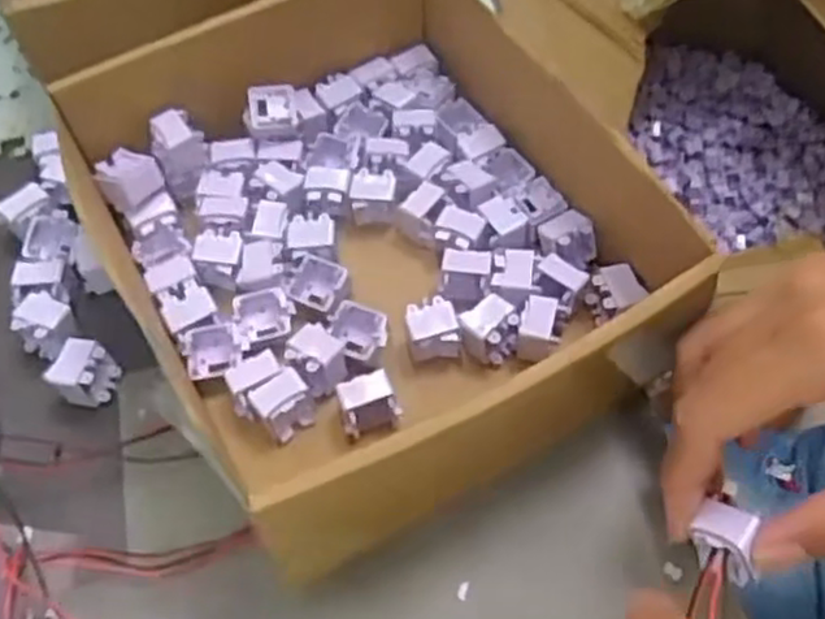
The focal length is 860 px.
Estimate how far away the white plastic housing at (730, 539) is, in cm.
26.6
